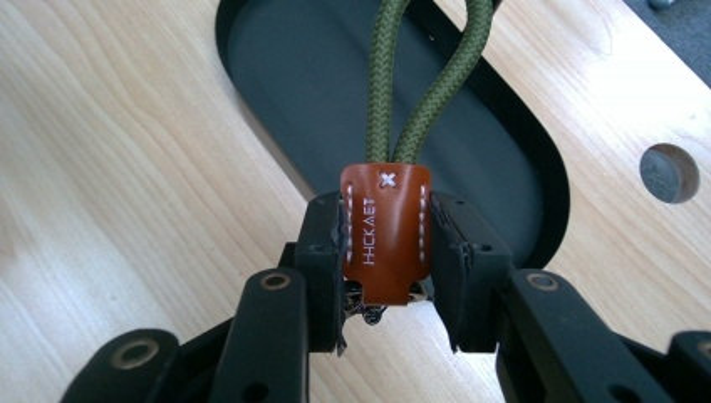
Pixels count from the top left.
Tell me how wide the brown leather tag is. Something like 0.019 m.
Please, the length of the brown leather tag? I'd put the brown leather tag at 0.032 m.
Checking: how far is the brown leather tag from my camera right now? Approximately 0.083 m.
